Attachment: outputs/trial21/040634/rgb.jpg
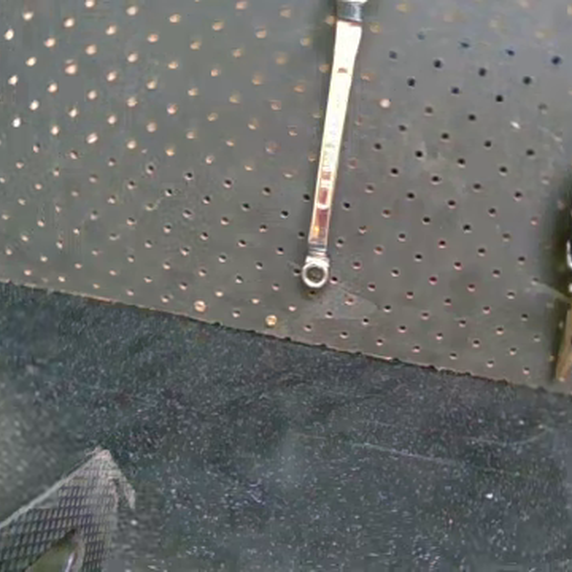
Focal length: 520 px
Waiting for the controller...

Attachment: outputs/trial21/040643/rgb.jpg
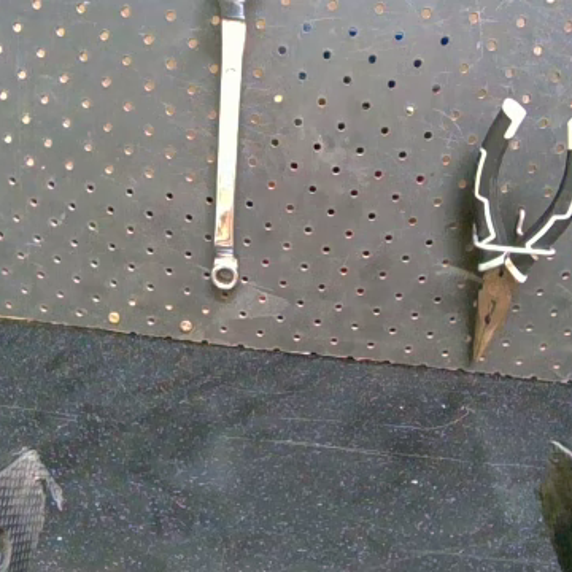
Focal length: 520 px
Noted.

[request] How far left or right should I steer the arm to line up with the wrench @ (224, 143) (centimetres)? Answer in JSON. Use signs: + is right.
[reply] {"right_cm": -4.9}
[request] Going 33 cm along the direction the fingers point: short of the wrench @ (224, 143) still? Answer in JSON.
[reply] {"result": false}
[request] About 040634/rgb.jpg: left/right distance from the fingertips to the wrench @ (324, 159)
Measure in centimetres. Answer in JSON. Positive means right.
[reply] {"right_cm": -3.3}
